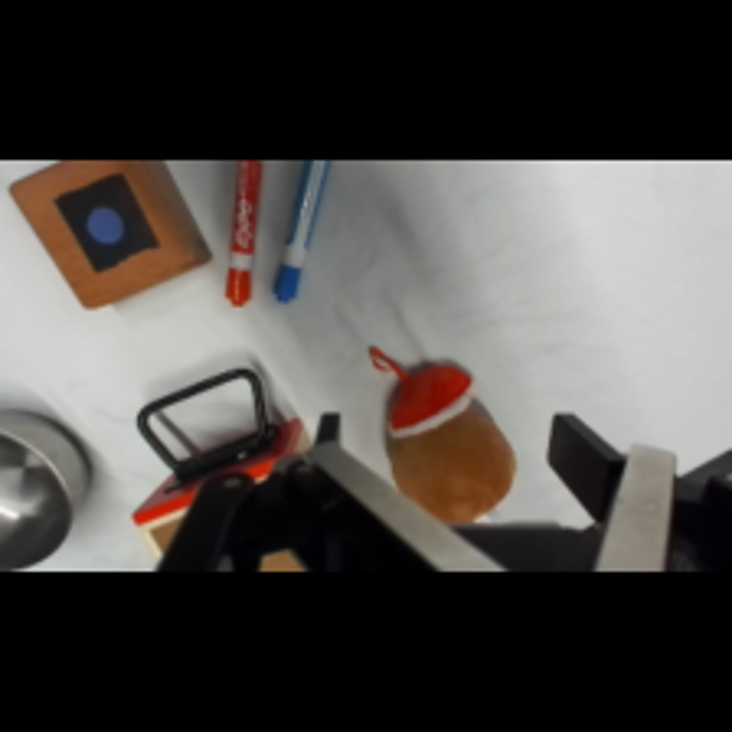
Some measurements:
(1) Find the depth of pixel (142, 197). (Unit: millimeters)
Solution: 240 mm.
(2) What's the camera depth reading for pixel (403, 524)? (Unit: millimeters)
Solution: 80 mm.
(3) How far from the camera would you say pixel (308, 197) is? (Unit: millimeters)
Solution: 274 mm.
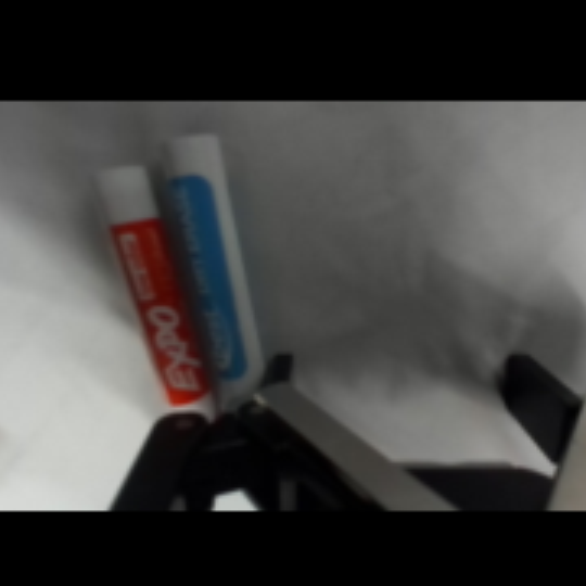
(4) Find the depth of pixel (242, 223). (Unit: millimeters)
Solution: 133 mm.
(5) What's the camera depth reading for pixel (138, 271)? (Unit: millimeters)
Solution: 125 mm.
(6) How far from the camera would you say pixel (99, 242) is? (Unit: millimeters)
Solution: 139 mm.
